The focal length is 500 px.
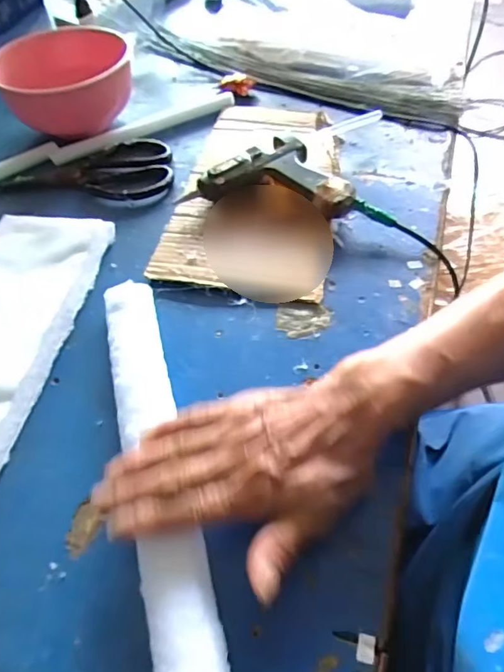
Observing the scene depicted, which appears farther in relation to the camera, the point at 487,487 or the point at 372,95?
the point at 372,95

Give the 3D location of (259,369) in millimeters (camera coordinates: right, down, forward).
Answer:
(5, 24, 364)

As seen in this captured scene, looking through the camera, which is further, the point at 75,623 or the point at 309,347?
the point at 309,347

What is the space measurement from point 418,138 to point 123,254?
0.333 meters

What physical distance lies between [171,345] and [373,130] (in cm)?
34.0

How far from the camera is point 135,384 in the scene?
33.4cm

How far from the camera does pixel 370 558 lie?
285 millimetres

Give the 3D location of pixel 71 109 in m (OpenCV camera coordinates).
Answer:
(-0.190, -0.238, 0.516)

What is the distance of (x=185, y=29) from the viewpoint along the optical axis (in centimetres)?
75.0

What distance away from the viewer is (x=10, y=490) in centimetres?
31.6

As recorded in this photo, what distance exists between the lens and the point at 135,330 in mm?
364

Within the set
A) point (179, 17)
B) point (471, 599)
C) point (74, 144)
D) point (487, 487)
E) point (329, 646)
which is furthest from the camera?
point (179, 17)

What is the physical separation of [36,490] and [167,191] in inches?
11.86

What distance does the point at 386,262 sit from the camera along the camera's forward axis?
1.381 ft

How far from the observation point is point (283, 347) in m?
0.372

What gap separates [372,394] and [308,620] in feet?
0.408

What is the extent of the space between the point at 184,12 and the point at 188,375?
0.646 metres

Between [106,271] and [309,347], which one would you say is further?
[106,271]

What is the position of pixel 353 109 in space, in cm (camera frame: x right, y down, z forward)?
(11.5, -25.9, 56.5)

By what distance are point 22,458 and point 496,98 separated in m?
1.934

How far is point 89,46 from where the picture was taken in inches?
22.51

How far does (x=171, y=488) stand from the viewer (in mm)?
275

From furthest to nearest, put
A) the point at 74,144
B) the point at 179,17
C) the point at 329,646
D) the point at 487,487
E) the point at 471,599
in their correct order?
the point at 179,17 > the point at 74,144 > the point at 487,487 > the point at 329,646 > the point at 471,599
